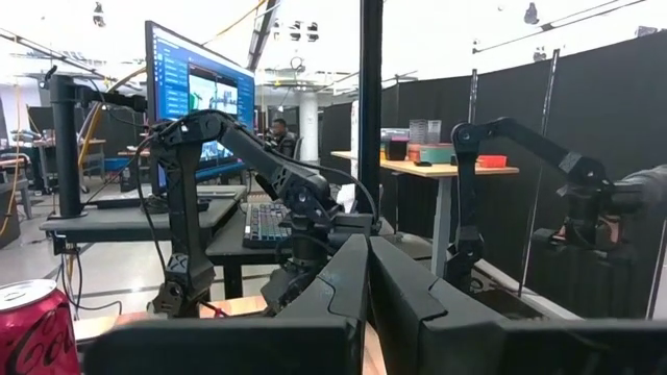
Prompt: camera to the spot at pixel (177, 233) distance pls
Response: 57.7 cm.

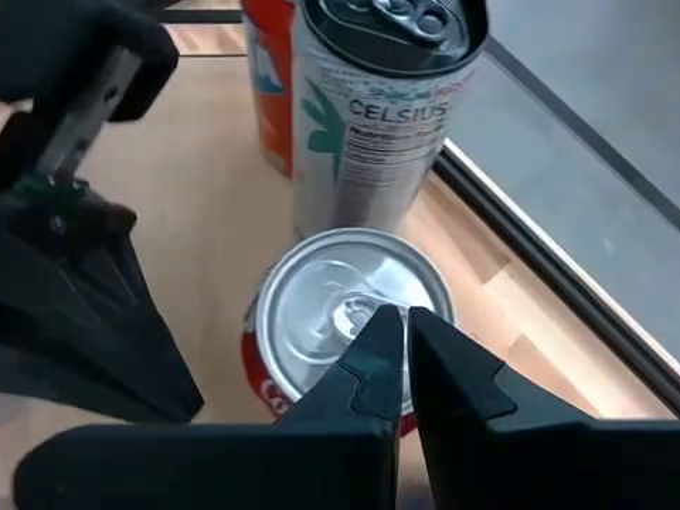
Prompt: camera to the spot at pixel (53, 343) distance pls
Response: 14.7 cm.

